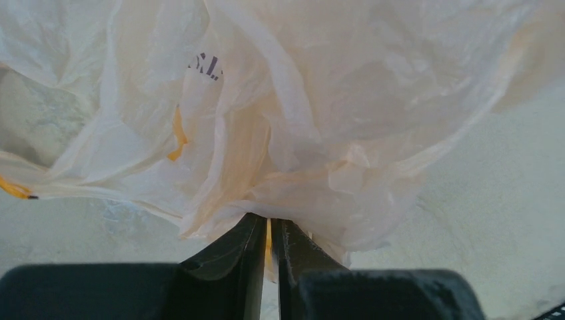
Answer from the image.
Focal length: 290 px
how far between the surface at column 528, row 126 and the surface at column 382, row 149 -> approx 10.9 centimetres
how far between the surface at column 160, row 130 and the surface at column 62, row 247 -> approx 15.1 centimetres
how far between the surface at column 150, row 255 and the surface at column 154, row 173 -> approx 9.0 centimetres
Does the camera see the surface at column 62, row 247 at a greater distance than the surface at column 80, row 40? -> yes
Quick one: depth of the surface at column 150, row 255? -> 24.9 centimetres from the camera.
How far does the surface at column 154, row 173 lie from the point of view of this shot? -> Depth: 20.4 centimetres.
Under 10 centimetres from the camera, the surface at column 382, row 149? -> no
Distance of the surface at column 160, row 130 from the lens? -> 20.0 centimetres or so.
